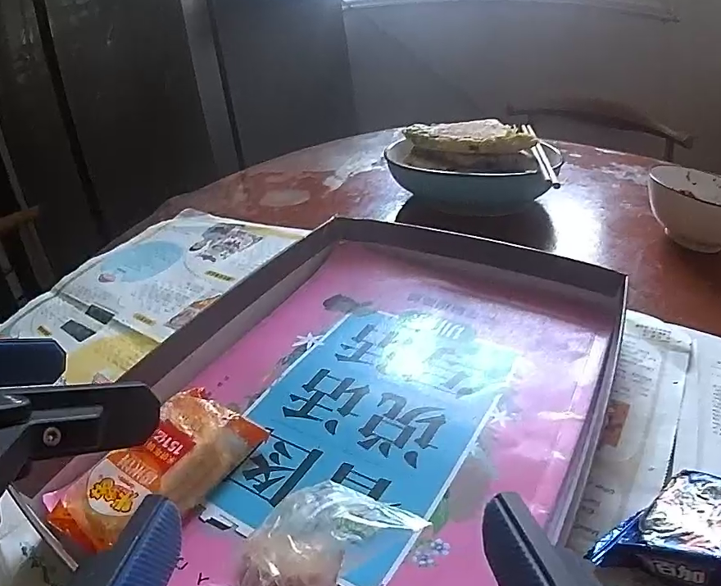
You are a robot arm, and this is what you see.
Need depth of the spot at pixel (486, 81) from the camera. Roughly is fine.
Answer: 1.28 m, roughly.
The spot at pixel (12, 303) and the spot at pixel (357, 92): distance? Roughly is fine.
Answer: About 1.40 m apart.
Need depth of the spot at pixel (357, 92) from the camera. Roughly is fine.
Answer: Somewhere near 1.44 m.
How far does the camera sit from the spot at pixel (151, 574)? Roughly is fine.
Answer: Around 0.09 m.
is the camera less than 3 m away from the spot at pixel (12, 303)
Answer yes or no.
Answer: Yes
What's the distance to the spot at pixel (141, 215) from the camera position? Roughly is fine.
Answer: It's 1.13 m away.
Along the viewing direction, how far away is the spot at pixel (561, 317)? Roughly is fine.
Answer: The camera is 0.30 m from the spot at pixel (561, 317).
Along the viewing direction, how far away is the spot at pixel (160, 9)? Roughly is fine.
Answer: 0.81 m.
